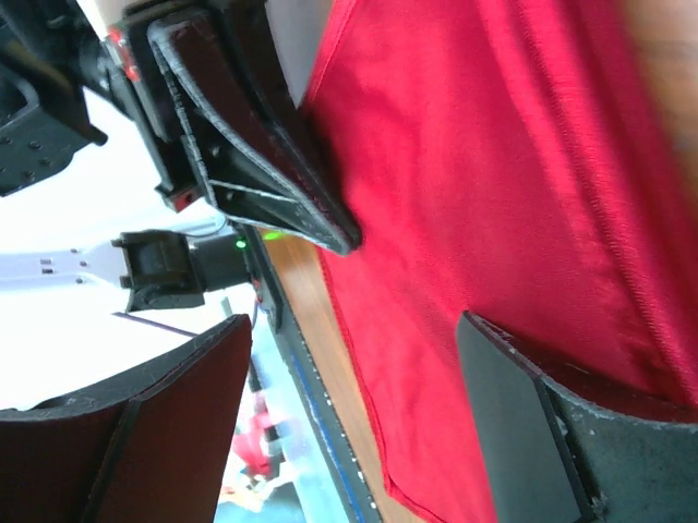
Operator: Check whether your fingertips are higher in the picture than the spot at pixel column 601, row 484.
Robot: Yes.
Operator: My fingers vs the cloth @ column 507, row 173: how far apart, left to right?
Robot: Right 42 mm.
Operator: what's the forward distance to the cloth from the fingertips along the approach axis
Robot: Roughly 11 mm.
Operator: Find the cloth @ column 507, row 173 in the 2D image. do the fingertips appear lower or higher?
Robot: Lower.
